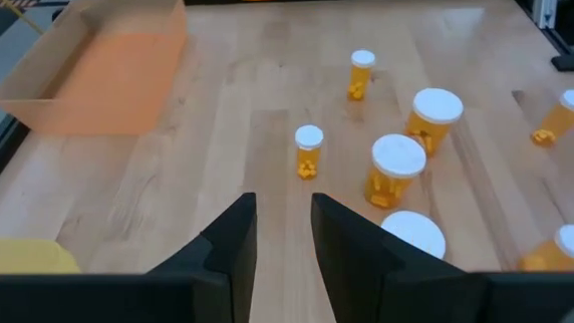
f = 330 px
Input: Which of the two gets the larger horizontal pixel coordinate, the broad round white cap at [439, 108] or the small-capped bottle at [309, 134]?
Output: the broad round white cap
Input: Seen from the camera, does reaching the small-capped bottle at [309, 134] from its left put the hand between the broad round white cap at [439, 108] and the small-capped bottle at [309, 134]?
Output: no
